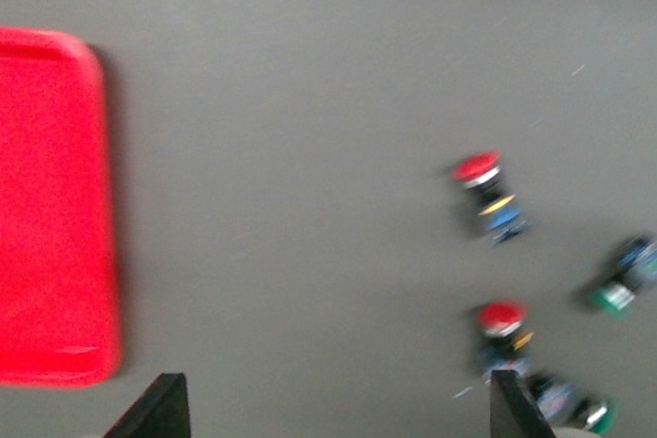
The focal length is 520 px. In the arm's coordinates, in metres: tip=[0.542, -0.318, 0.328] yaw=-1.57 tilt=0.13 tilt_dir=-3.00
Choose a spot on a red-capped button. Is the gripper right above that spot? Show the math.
Red-capped button: pixel (478, 164)
Spot straight below the gripper: (356, 200)
Error right in the picture ≈ 0.110 m
Error up in the picture ≈ 0.034 m
Picture right, in the arm's axes = (cos(yaw), sin(yaw)) = (cos(-1.57), sin(-1.57)) = (0.001, -1.000)
Picture up, in the arm's axes = (-sin(yaw), cos(yaw)) = (1.000, 0.001)
Move = error right × picture right + error up × picture up = 0.110 × (0.001, -1.000) + 0.034 × (1.000, 0.001) = (0.034, -0.110) m
Target = tip + move = (0.542, -0.318) + (0.034, -0.110) = (0.576, -0.428) m
Length of the move = √(0.034² + (-0.110)²) = 0.115 m
Lined up (within 0.02 m)? 0.115 ≥ 0.02, so no
